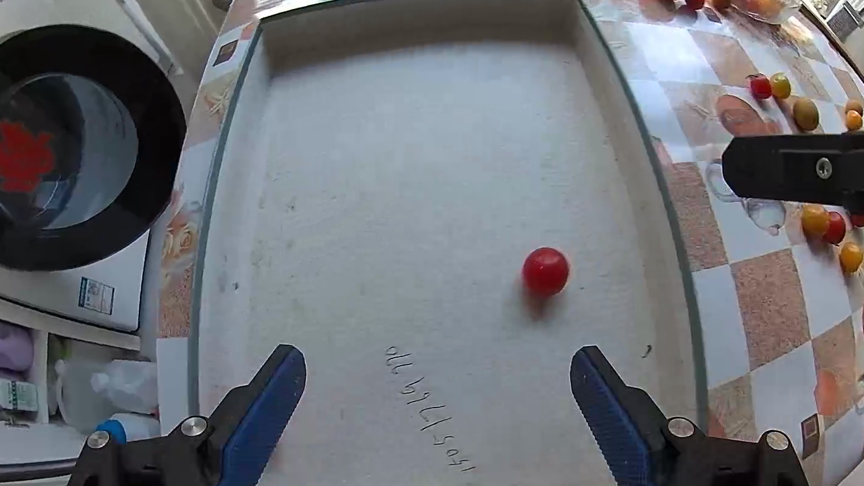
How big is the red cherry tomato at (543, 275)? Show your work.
Physical size ≈ 2.1 cm
Edges: (537, 295), (553, 249)
Size in the image = sqrt((553 - 537)^2 + (295 - 249)^2) = 49 px
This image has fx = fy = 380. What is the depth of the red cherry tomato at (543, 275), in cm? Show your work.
Distance from the camera = focal length * physical size / size in the image = 380 * 2.1 / 49 = 16.3 cm
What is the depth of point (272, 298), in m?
0.17
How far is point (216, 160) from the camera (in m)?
0.16
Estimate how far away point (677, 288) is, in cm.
13.4
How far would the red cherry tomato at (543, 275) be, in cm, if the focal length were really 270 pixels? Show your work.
Distance from the camera = focal length * physical size / size in the image = 270 * 2.1 / 49 = 11.6 cm
